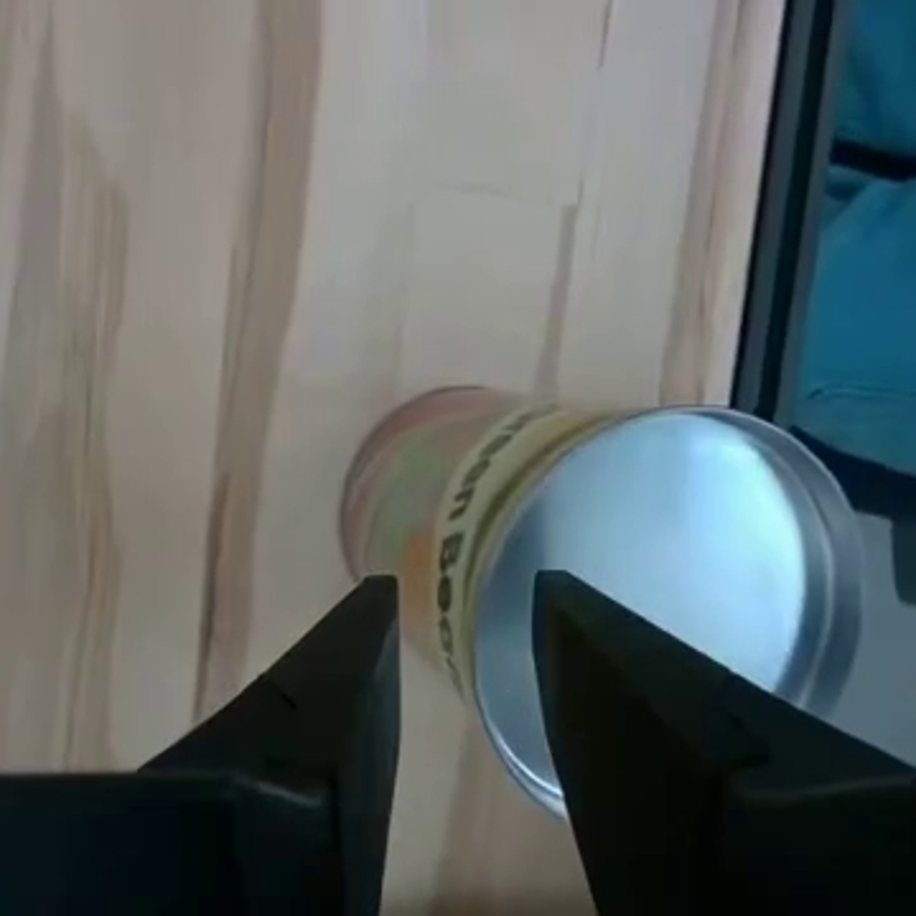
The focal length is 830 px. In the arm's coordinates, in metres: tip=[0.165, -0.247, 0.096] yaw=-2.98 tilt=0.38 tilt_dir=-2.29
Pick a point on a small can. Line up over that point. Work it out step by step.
Small can: pixel (678, 505)
Where the gripper would land: (310, 498)
Gap right in the picture ~ 0.042 m
Gap up in the picture ~ 0.010 m
Picture right, in the arm's axes = (cos(yaw), sin(yaw)) = (cos(-2.98), sin(-2.98)) = (-0.987, -0.161)
Picture up, in the arm's axes = (-sin(yaw), cos(yaw)) = (0.161, -0.987)
Move = gap right * picture right + gap up * picture up = 0.042 * (-0.987, -0.161) + 0.010 * (0.161, -0.987) = (-0.040, -0.017) m
New position = tip + move = (0.165, -0.247) + (-0.040, -0.017) = (0.125, -0.264) m
Distance to move = sqrt((-0.040)**2 + (-0.017)**2) = 0.043 m
Lined up before moving (within 0.02 m)? 0.043 >= 0.02, so no
